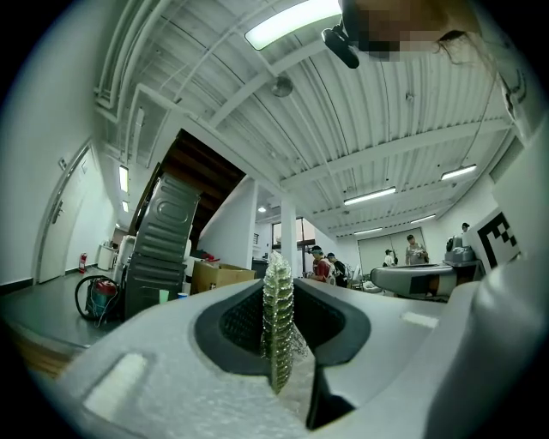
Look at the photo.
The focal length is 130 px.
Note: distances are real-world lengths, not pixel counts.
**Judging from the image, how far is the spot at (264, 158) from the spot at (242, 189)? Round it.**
0.7 meters

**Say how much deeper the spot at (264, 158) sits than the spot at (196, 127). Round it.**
0.9 meters

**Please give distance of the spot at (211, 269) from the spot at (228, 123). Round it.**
1.8 meters

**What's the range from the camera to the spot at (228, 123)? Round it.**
1.5 meters

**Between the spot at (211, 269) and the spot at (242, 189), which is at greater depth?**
the spot at (242, 189)

